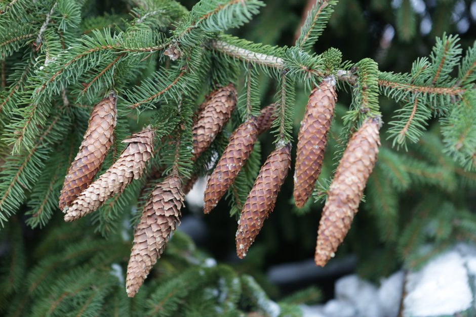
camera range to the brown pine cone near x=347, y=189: 0.50 m
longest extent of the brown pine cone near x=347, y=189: 0.13 m
